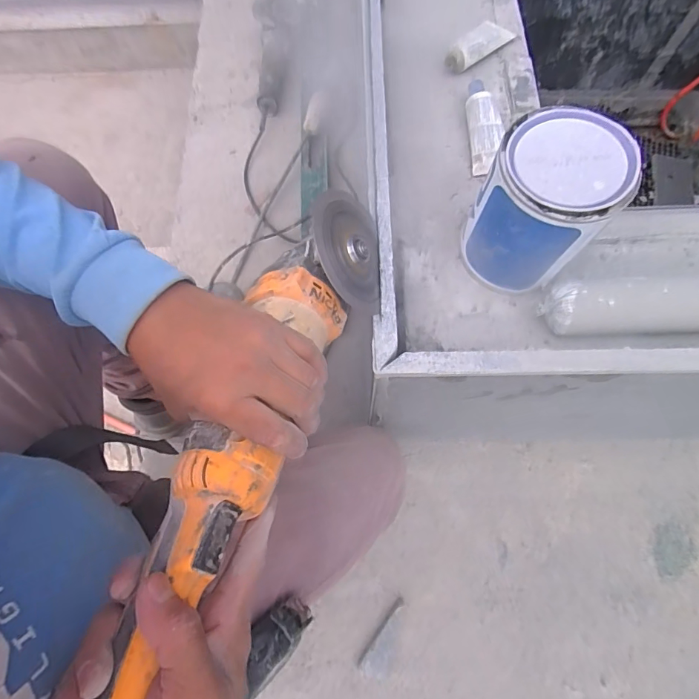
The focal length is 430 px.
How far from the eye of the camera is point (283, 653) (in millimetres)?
406

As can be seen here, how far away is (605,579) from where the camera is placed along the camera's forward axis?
699 mm

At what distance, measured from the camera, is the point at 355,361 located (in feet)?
2.767

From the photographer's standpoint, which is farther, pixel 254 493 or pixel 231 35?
pixel 231 35

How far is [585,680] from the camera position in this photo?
2.151 ft

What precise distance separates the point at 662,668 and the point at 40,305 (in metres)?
0.978

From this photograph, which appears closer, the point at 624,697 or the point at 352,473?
the point at 352,473

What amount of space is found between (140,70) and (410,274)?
2.183 m

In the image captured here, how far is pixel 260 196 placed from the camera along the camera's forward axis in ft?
3.126

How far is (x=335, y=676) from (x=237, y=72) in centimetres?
129.9

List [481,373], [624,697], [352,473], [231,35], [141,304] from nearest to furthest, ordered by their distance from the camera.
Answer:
[141,304] → [481,373] → [352,473] → [624,697] → [231,35]

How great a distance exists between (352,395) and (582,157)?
58.7cm

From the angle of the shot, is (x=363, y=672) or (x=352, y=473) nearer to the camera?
(x=352, y=473)

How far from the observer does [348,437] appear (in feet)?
1.857

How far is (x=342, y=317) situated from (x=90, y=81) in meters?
2.307

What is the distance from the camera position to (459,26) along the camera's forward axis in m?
0.541

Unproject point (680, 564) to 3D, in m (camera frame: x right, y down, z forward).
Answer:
(0.539, 0.350, 0.703)

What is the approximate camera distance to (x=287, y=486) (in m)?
0.488

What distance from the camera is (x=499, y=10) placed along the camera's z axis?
561 millimetres

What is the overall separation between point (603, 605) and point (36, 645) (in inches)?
30.61

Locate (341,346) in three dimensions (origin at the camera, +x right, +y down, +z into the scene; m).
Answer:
(-0.015, -0.007, 0.850)

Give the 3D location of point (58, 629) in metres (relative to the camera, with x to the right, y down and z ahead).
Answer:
(-0.155, 0.149, 0.231)

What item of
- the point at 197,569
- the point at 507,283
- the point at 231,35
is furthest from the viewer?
the point at 231,35
